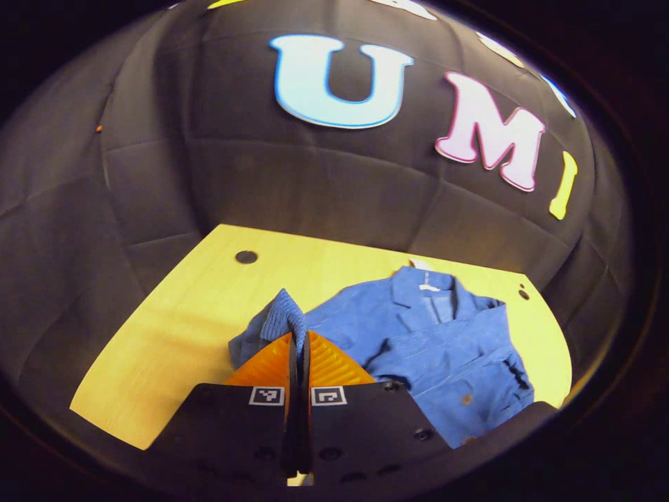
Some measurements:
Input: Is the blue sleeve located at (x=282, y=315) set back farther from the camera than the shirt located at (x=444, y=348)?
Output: nope
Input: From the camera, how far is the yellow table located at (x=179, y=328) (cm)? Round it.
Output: 28cm
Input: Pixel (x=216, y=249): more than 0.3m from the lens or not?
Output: yep
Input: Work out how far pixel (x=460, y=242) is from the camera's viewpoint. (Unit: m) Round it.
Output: 0.61m
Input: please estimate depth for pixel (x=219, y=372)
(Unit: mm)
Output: 232mm
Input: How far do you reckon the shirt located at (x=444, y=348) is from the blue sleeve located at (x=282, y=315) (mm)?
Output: 319mm
